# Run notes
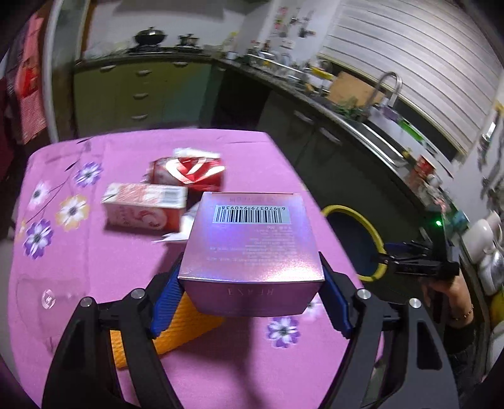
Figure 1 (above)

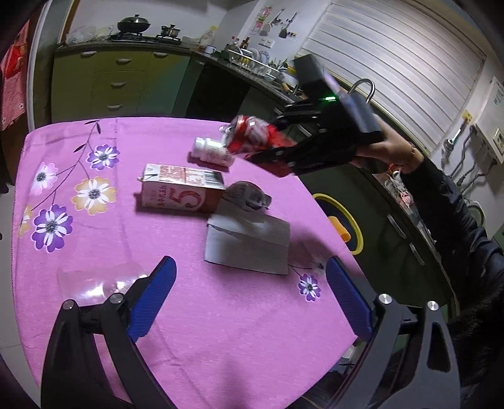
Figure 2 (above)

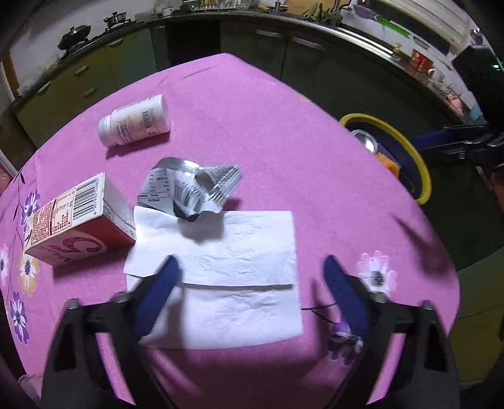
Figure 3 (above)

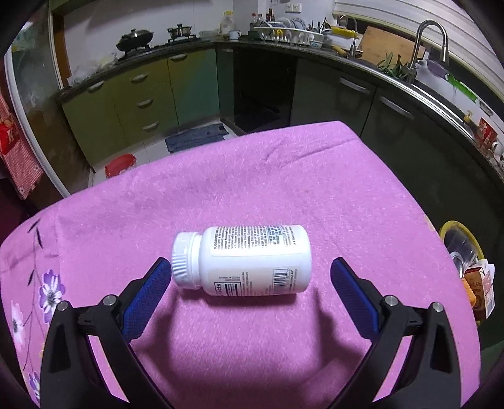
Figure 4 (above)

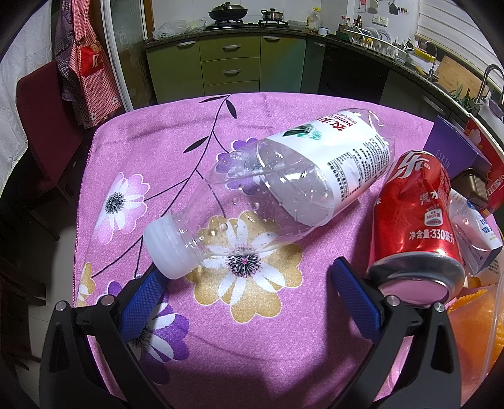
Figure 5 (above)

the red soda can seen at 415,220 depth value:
7.2 centimeters
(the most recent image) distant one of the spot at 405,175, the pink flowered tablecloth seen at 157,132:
The pink flowered tablecloth seen at 157,132
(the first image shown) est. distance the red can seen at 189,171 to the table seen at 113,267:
16.7 centimeters
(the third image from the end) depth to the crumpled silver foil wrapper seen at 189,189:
11.4 centimeters
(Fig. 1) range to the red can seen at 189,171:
25.5 centimeters
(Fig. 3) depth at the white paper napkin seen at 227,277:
11.8 centimeters
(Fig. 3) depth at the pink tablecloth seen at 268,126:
21.1 centimeters
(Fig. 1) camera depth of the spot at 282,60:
133.2 centimeters
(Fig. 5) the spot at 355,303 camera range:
7.7 centimeters
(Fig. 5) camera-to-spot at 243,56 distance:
118.1 centimeters
